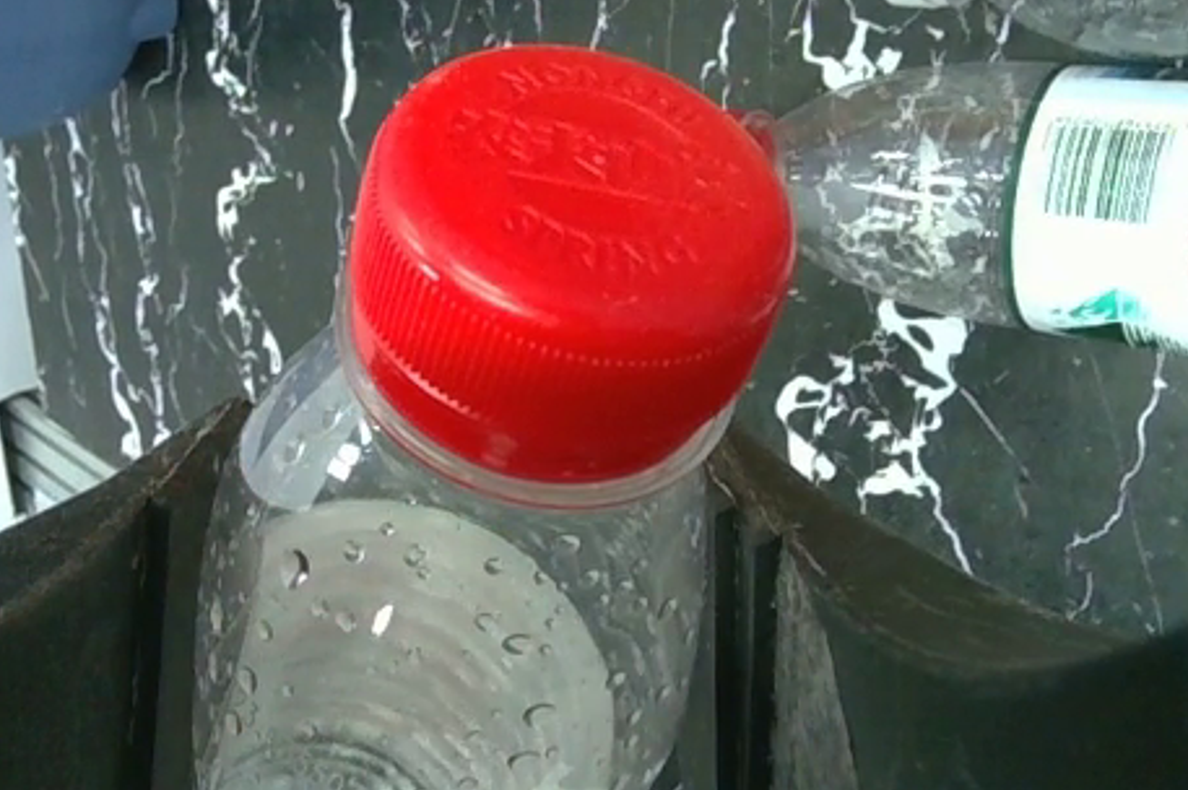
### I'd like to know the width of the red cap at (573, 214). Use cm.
3.6 centimeters

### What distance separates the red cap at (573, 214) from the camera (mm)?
93 millimeters

